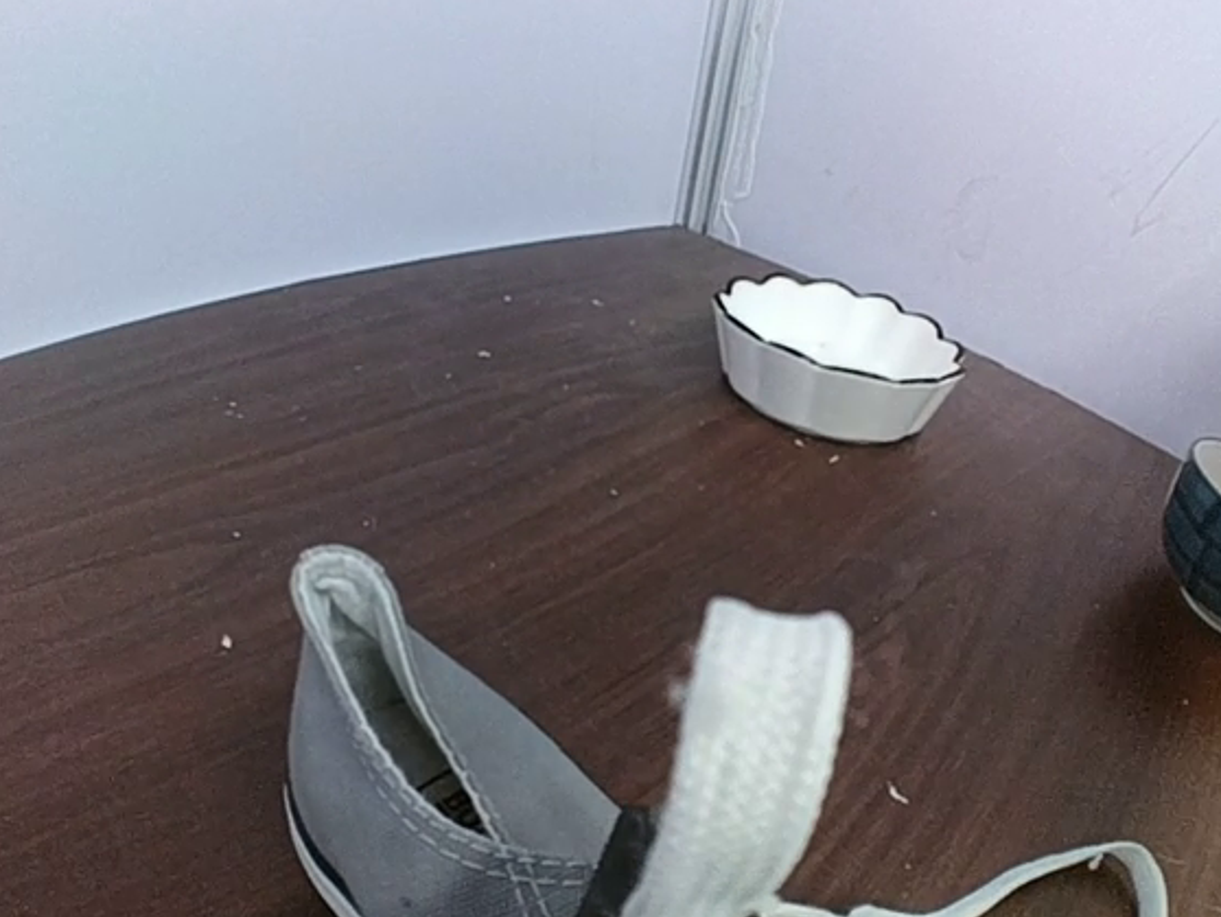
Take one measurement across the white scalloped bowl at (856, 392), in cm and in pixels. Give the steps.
True size: about 12.1 cm
Edges: (719, 331), (948, 391)
Size in pixels = sqrt((948 - 719)^2 + (391 - 331)^2) = 237 px
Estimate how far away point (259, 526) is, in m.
0.244
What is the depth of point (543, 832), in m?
0.130
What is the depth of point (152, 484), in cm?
25.0
